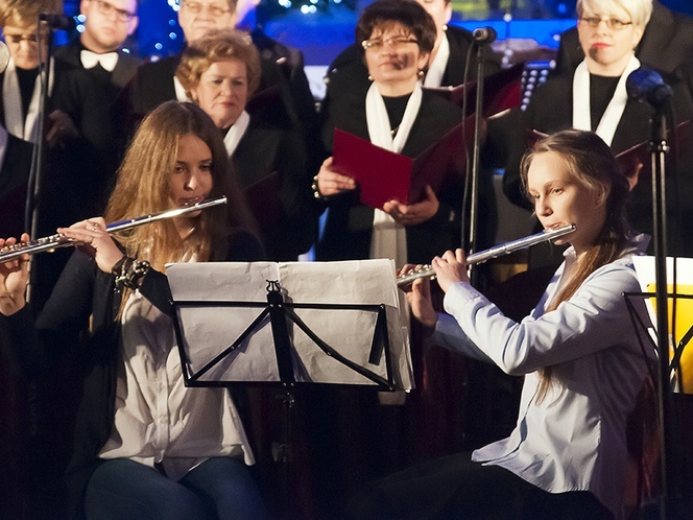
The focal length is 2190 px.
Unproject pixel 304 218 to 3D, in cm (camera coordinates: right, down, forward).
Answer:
(-14, -14, 725)

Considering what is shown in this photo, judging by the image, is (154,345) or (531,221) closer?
(154,345)

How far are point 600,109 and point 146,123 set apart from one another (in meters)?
1.54

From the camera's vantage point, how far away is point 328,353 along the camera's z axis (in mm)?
5332

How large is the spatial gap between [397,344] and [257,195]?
1791 millimetres

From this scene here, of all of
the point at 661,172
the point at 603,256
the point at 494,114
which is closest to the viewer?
the point at 661,172

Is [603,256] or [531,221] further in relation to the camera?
[531,221]

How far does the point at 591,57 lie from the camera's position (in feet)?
23.2

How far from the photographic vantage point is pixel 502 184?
7.24 metres

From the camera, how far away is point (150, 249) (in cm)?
614

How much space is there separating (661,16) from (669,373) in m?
2.51

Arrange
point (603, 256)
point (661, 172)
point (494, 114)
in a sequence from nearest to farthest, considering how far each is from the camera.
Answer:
1. point (661, 172)
2. point (603, 256)
3. point (494, 114)

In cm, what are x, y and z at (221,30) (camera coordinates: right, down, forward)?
(-41, -76, 728)

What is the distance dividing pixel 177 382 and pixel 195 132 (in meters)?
0.84

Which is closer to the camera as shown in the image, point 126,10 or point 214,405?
point 214,405

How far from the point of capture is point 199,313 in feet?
17.8

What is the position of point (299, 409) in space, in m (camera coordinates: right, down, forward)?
(-0.15, 0.47, 6.92)

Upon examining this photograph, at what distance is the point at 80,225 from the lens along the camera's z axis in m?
5.87

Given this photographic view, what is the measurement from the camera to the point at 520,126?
7133 mm

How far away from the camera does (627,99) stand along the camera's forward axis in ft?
22.9

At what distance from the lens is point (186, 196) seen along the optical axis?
247 inches

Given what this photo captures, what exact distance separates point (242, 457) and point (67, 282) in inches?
27.8

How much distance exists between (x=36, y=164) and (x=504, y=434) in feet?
5.91
